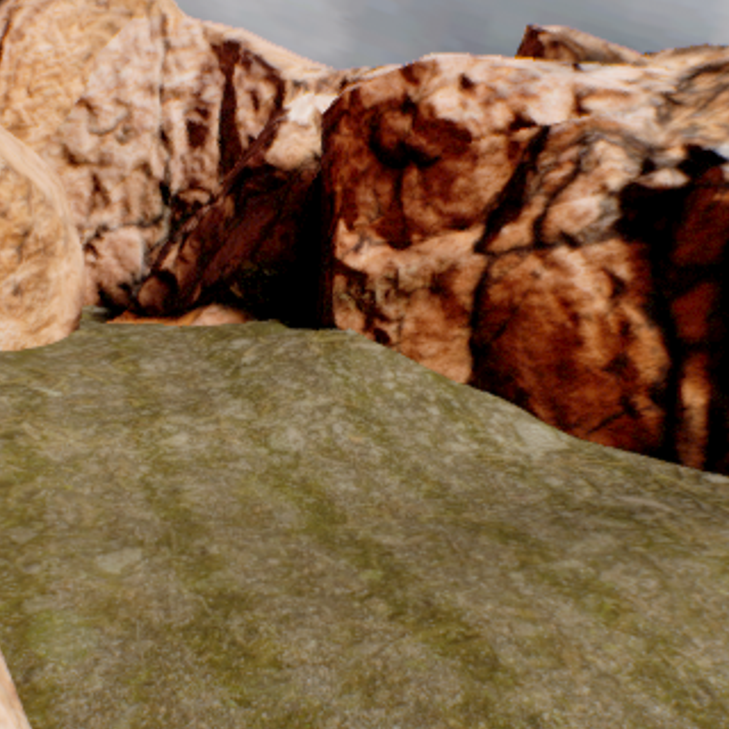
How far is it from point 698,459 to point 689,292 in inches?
188

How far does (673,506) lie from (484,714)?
9.81 metres

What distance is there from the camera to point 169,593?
11969 millimetres

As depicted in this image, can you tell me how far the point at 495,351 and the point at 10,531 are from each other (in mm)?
15901

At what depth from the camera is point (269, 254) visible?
32888 mm

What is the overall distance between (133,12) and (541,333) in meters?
52.3

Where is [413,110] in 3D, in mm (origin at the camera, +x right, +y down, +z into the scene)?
(1692, -9414, 28128)

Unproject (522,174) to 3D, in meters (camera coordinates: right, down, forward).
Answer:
(5.22, -6.35, 25.66)

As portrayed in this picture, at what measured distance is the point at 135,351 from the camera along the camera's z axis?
24.9m

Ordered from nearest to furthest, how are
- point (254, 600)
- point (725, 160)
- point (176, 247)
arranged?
point (254, 600), point (725, 160), point (176, 247)

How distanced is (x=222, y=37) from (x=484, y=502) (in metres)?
50.7

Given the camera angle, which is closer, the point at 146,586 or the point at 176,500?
the point at 146,586

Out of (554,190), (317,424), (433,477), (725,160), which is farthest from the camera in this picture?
(554,190)

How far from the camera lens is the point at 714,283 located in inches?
855

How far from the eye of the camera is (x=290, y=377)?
76.1ft

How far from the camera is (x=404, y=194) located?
92.4 ft

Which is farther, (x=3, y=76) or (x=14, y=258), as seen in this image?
(x=3, y=76)

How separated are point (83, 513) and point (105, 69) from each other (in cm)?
5310

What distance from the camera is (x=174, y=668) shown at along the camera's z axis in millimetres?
9995

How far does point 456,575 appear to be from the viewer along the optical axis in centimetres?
1335

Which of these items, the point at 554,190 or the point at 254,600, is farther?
the point at 554,190

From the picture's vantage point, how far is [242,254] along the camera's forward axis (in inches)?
1316

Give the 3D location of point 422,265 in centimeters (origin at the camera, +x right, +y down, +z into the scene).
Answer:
(189, -334, 2562)
